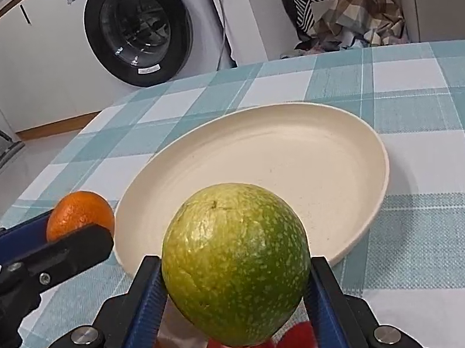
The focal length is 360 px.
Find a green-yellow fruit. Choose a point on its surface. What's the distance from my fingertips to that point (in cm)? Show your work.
Where the fingertips would meet: pixel (237, 278), depth ~ 12.9 cm
Green-yellow fruit: pixel (235, 249), depth ~ 9.4 cm
Forward = object depth - fingertip depth = 9.4 - 12.9 = -3.5 cm
Right of the fingertips ~ -0.1 cm
Down from the fingertips ~ -1.8 cm
Straight-line distance = sqrt(forward**2 + right**2 + down**2) = sqrt((-3.5)**2 + (-0.1)**2 + (-1.8)**2) = 3.9 cm
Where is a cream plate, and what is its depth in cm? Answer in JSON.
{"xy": [316, 156], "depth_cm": 26.8}
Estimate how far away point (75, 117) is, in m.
1.845
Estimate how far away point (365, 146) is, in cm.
23.8
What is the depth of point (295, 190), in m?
0.248
